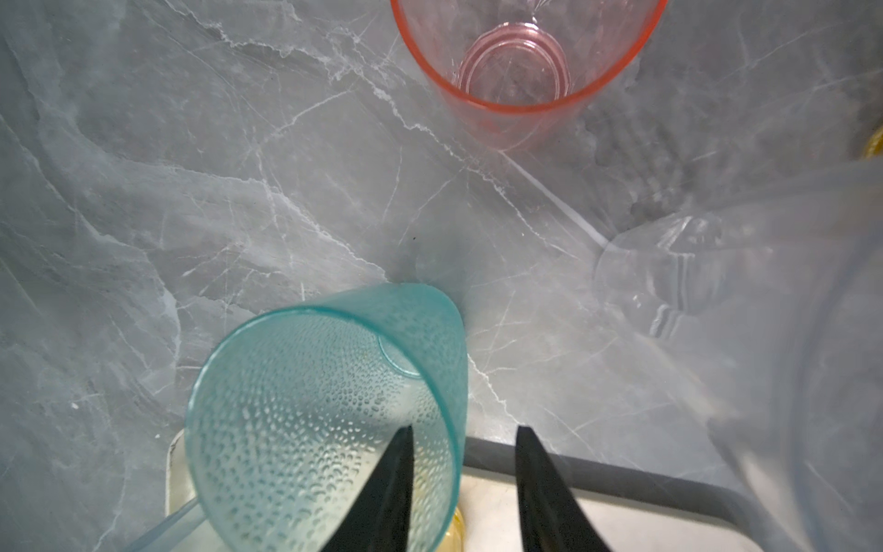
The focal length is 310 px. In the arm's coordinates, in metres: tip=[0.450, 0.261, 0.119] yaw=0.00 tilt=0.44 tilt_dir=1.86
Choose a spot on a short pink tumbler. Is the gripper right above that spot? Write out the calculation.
Short pink tumbler: at (516, 60)
Where the gripper would land: (457, 443)
Gap right in the image ≈ 0.021 m
Gap up in the image ≈ 0.158 m
Image right, in the arm's axes = (cos(yaw), sin(yaw)) = (cos(0.00), sin(0.00)) = (1.000, 0.000)
Image up, in the arm's axes = (-sin(yaw), cos(yaw)) = (0.000, 1.000)
Move = gap right × image right + gap up × image up = 0.021 × (1.000, 0.000) + 0.158 × (0.000, 1.000) = (0.021, 0.158) m
Goal = tip + move = (0.450, 0.261) + (0.021, 0.158) = (0.471, 0.419) m
Distance to move = √(0.021² + 0.158²) = 0.159 m
Lined up (within 0.02 m)? 0.159 ≥ 0.02, so no
